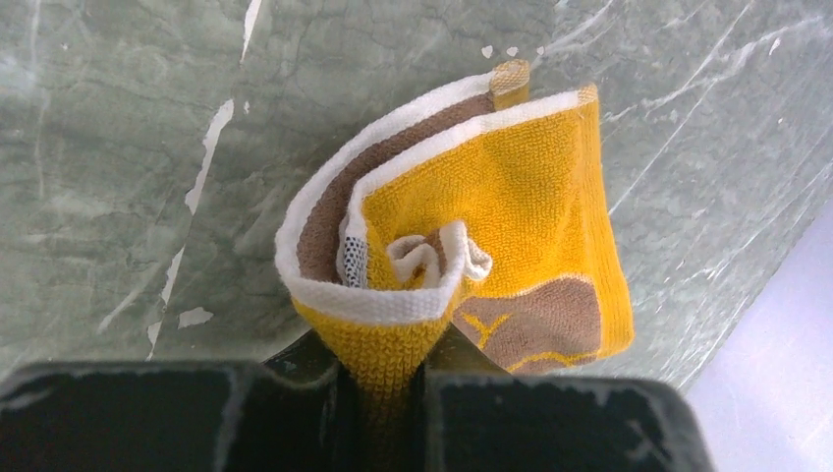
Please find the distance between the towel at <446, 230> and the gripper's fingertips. 0.029 m
